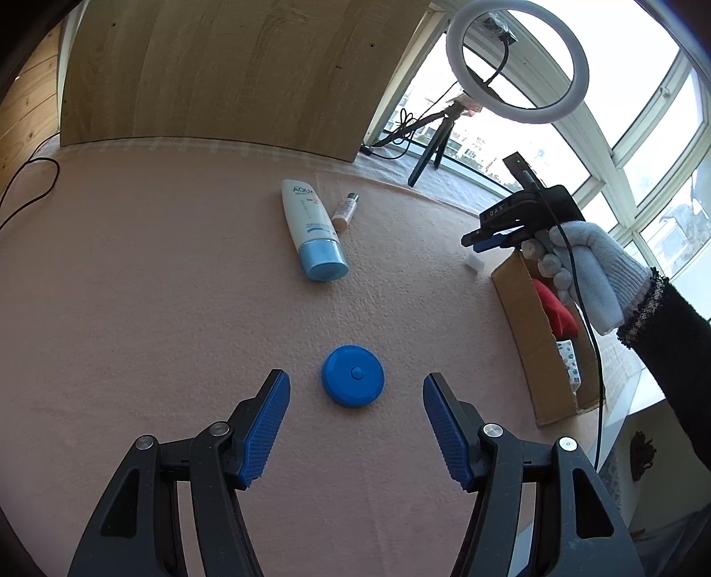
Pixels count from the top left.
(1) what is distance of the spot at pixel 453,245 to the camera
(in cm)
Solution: Approximately 40.7 cm
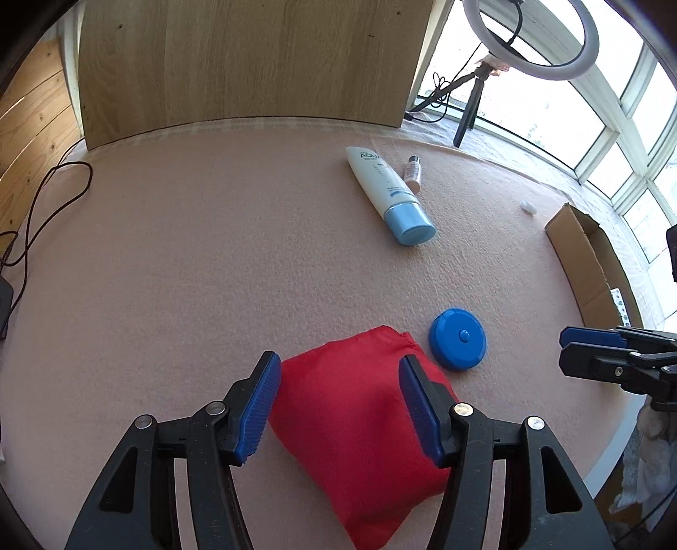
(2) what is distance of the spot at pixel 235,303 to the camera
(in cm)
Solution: Approximately 17.4 cm
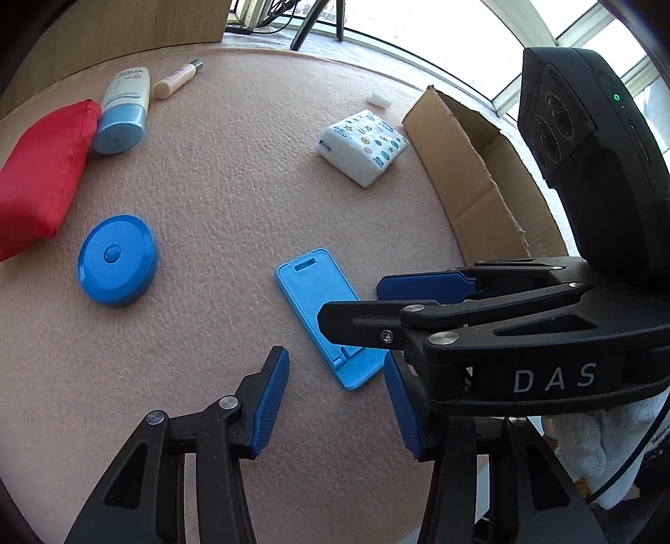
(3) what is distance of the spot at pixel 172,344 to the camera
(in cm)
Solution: Approximately 10.7 cm
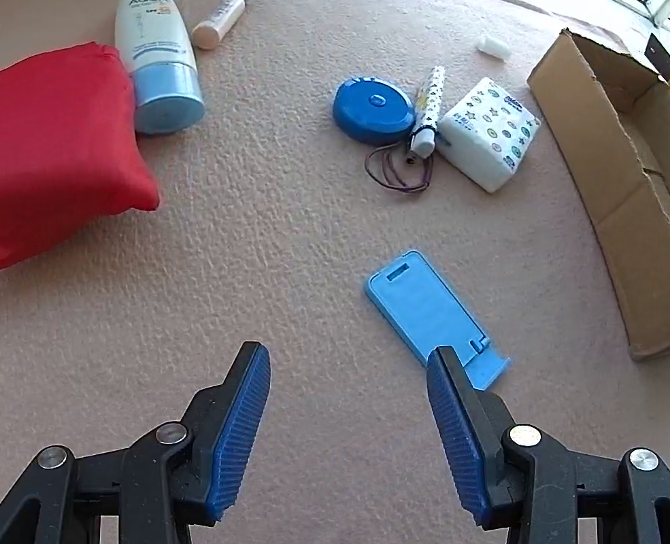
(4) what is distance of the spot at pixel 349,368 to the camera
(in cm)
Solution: Approximately 18.6 cm
